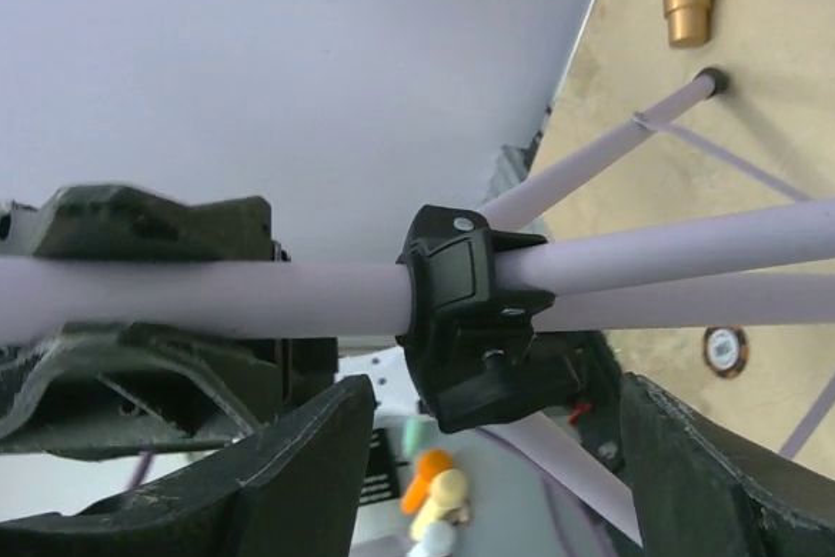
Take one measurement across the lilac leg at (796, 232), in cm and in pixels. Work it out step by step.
True span: about 1.3 cm
Edges: (792, 205), (801, 261)
Apparent span = sqrt((801 - 792)^2 + (261 - 205)^2) = 57 px
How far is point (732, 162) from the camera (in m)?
0.399
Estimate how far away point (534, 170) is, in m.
0.669
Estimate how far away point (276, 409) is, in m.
0.172
